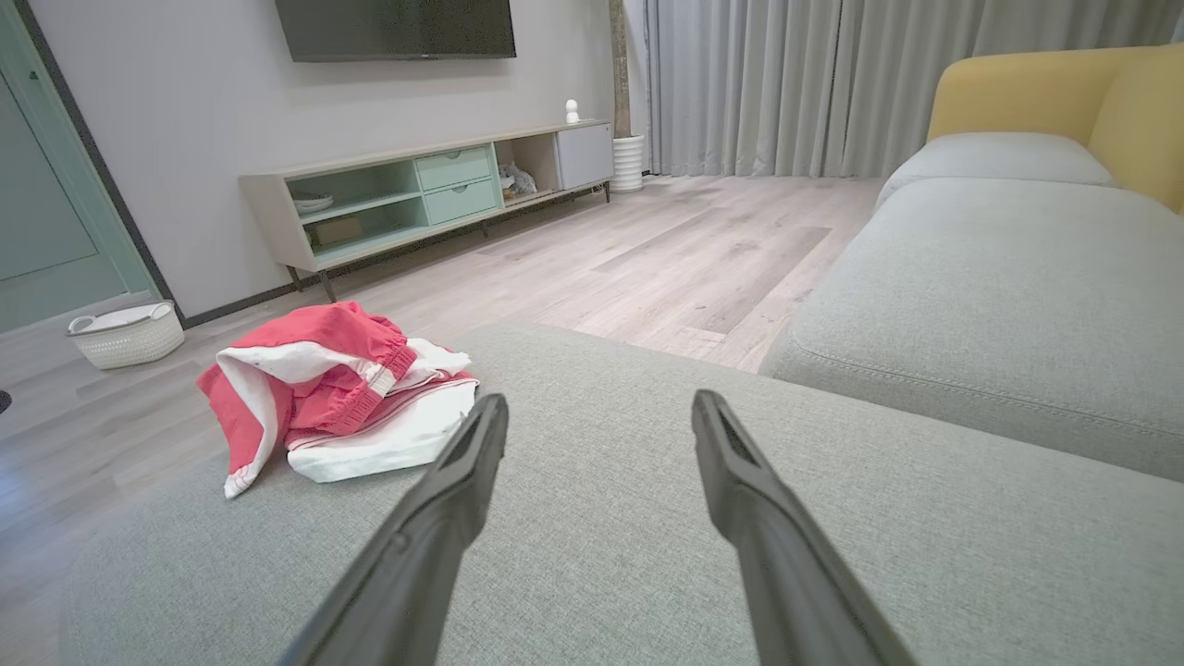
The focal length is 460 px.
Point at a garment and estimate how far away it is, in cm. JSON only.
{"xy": [324, 397], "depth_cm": 37.6}
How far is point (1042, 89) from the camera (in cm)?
185.2
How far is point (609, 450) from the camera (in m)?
0.335
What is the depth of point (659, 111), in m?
3.719
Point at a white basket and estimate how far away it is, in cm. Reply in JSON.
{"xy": [126, 336], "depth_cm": 149.8}
